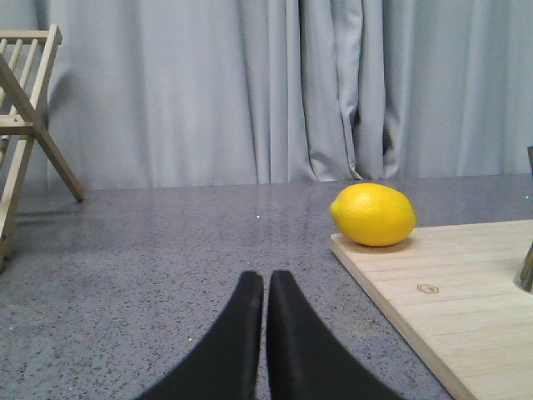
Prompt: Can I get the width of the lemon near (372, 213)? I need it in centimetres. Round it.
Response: approx. 9 cm

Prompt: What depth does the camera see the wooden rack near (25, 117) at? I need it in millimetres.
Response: approx. 488 mm

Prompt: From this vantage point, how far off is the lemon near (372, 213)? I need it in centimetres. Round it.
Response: approx. 40 cm

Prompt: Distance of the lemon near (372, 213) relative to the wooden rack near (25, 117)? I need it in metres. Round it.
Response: approx. 0.41 m

